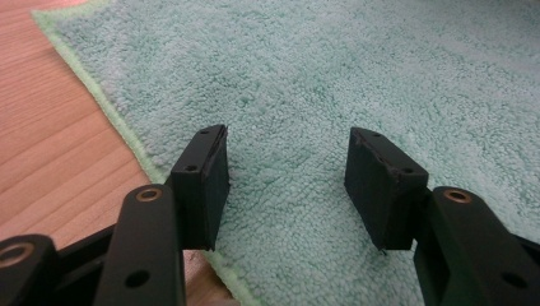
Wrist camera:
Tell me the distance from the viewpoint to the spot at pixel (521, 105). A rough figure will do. 5 in
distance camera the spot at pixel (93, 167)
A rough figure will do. 4 in
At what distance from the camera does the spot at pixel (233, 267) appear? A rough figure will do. 3 in
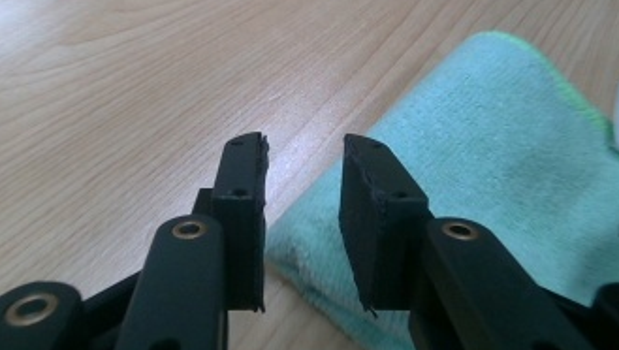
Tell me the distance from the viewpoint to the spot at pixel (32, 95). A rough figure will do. 6 in
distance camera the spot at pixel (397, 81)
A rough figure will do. 7 in
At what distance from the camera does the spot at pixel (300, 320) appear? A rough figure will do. 5 in
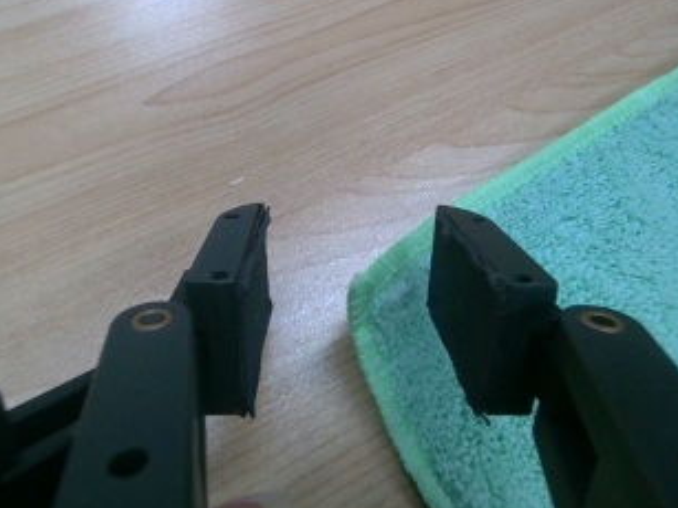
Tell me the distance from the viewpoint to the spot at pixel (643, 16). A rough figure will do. 7 in
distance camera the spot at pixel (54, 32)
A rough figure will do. 6 in
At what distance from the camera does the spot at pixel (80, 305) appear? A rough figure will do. 4 in
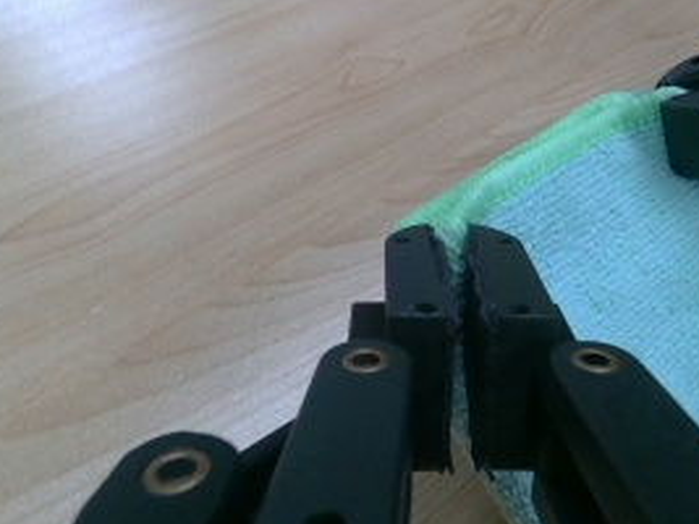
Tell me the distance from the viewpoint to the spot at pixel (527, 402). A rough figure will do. 3 in
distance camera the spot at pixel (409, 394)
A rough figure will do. 3 in
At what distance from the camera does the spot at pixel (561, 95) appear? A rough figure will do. 9 in
